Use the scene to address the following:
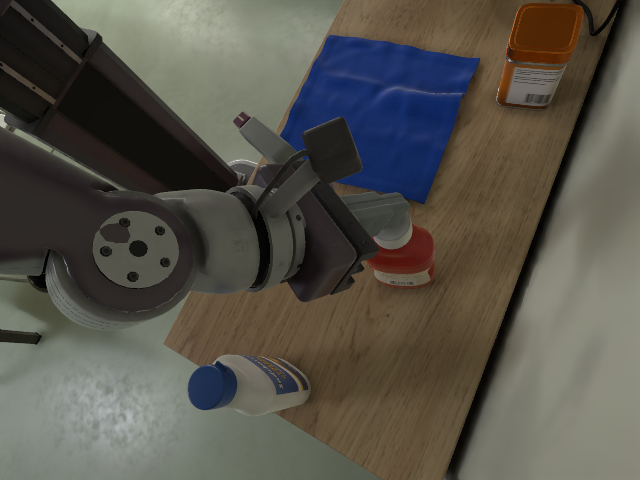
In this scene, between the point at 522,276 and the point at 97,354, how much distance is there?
1.669 m

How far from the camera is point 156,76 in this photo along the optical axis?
2.053 metres

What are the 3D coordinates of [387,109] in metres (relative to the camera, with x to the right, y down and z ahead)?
(0.111, -0.215, 0.636)

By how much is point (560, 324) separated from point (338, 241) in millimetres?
178

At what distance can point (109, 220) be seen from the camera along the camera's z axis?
0.174 m

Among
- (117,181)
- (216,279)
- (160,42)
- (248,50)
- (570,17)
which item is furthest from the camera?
(160,42)

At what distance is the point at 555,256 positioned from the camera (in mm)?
400

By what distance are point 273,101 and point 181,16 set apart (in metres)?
0.902

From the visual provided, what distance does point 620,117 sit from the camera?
1.157ft

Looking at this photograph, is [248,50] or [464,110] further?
[248,50]

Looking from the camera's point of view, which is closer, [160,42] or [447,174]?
[447,174]

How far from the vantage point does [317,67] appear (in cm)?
69.9

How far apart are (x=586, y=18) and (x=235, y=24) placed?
182.6 cm

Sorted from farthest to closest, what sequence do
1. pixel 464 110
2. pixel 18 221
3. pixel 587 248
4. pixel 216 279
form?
pixel 464 110 > pixel 587 248 > pixel 216 279 > pixel 18 221

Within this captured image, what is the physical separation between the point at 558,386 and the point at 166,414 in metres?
1.530

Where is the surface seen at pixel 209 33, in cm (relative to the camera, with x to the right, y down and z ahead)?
(-58.5, -109.4, 204.3)

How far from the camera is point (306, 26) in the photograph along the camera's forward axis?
186.8 centimetres

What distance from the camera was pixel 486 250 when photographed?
531 mm

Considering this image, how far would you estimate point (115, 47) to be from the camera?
7.302 ft

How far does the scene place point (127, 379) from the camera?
5.070ft

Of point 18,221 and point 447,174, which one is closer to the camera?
point 18,221

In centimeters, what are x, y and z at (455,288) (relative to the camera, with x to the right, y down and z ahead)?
(18.5, 6.6, 52.7)

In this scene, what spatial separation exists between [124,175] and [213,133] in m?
0.931
